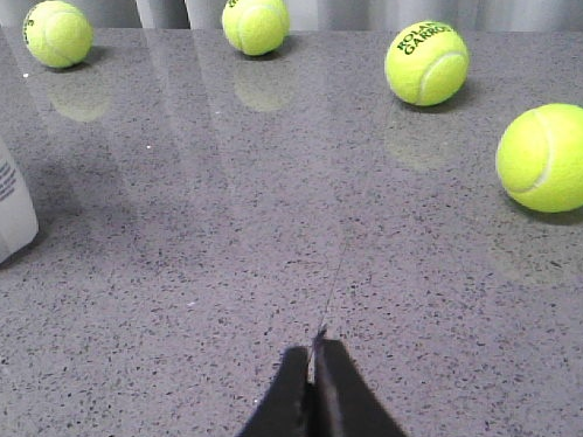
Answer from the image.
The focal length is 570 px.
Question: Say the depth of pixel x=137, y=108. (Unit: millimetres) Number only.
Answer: 550

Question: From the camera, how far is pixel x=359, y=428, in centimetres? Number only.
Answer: 8.1

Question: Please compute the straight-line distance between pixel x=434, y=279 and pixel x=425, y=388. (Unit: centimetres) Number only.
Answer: 7.3

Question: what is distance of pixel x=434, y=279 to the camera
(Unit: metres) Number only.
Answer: 0.319

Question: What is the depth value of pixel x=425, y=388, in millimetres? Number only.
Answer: 264

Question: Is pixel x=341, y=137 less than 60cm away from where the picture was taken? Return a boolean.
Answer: true

